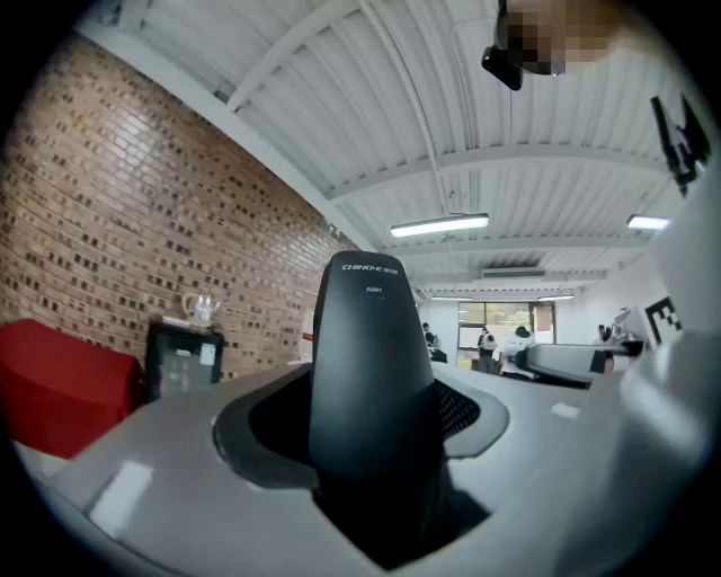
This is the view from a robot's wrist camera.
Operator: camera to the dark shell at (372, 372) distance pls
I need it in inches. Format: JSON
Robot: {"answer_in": 3.0}
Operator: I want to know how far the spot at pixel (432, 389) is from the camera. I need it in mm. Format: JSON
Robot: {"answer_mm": 77}
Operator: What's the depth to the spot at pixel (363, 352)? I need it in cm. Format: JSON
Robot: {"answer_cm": 8.2}
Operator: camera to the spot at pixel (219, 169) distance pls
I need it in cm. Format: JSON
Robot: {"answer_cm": 105.1}
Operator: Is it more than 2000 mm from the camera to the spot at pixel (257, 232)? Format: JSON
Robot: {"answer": false}
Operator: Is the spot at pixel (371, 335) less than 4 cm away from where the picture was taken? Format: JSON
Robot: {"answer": false}
